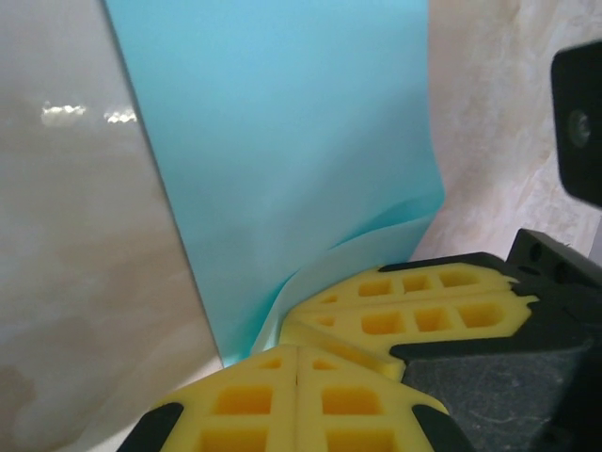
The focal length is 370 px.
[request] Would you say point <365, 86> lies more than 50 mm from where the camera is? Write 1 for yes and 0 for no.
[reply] 1
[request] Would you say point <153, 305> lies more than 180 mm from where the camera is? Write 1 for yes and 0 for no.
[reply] 0
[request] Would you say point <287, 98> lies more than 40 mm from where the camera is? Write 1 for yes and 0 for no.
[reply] 1
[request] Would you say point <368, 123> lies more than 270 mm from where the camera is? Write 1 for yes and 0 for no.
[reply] 0
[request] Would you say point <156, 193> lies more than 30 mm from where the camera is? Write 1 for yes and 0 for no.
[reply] 1
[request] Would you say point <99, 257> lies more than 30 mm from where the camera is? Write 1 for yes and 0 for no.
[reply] 1
